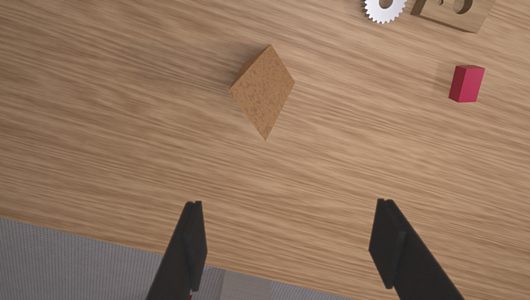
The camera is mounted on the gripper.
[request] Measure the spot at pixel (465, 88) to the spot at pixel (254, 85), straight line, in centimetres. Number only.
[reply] 23
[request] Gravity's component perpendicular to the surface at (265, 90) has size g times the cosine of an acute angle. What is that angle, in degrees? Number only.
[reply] 72
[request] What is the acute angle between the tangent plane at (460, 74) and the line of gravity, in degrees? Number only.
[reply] 0
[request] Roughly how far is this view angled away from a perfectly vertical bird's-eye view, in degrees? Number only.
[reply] 26
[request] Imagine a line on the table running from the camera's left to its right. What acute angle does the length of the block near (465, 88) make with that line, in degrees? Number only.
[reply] 87
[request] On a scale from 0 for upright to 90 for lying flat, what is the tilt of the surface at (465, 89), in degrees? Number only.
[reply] 89
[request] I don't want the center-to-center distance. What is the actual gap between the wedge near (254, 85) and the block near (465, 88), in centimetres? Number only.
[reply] 18
